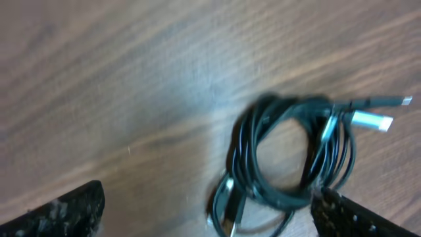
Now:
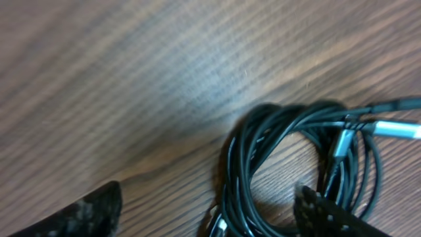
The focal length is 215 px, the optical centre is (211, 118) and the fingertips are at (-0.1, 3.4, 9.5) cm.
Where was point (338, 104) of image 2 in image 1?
[327, 98]
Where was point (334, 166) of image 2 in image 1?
[320, 146]
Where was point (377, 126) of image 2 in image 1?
[354, 115]
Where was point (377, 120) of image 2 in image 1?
[355, 110]
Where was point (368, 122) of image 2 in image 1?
[348, 112]
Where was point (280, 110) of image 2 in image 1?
[281, 99]
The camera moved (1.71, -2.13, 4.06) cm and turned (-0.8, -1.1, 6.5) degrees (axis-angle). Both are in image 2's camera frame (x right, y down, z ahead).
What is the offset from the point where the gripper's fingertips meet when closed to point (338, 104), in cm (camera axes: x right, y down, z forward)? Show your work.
Match in image 1: (327, 98)
Lens distortion: small
Corrected for the turn = (327, 98) rotated by (0.8, 1.1, -6.5) degrees = (329, 81)
Parallax in y = 81 - 104 = -23 px
Pixels from centre = 81 - 118 = -37 px
Depth = (focal length * move down - pixels from centre * move ahead) / parallax = (215 * (-2.13) - (-37) * 4.06) / (-23) = (-457.95 - (-150.22)) / (-23) = -307.73 / (-23) = 13.4 cm
Right of the camera = (x - centre x) * depth / focal length = (338 - 211) * 13.4 / 215 = 7.9 cm
Down from the camera = (y - centre y) * depth / focal length = (104 - 118) * 13.4 / 215 = -0.9 cm
From the fingertips = (right, down, depth) - fingertips = (7.9, -0.9, 13.4) - (-0.1, 3.4, 9.5) = (8.0, -4.3, 3.9) cm
Between the fingers? no
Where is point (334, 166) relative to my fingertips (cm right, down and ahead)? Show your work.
Match in image 1: (320, 146)
Lens distortion: small
Corrected for the turn = (320, 146) rotated by (0.8, 1.1, -6.5) degrees = (327, 130)
Parallax in y = 130 - 166 = -36 px
Pixels from centre = 130 - 118 = 12 px
Depth = (focal length * move down - pixels from centre * move ahead) / parallax = (215 * (-2.13) - 12 * 4.06) / (-36) = (-457.95 - 48.72) / (-36) = -506.67 / (-36) = 14.1 cm
Right of the camera = (x - centre x) * depth / focal length = (334 - 211) * 14.1 / 215 = 8.1 cm
Down from the camera = (y - centre y) * depth / focal length = (166 - 118) * 14.1 / 215 = 3.1 cm
From the fingertips = (right, down, depth) - fingertips = (8.1, 3.1, 14.1) - (-0.1, 3.4, 9.5) = (8.2, -0.3, 4.6) cm
Between the fingers? no
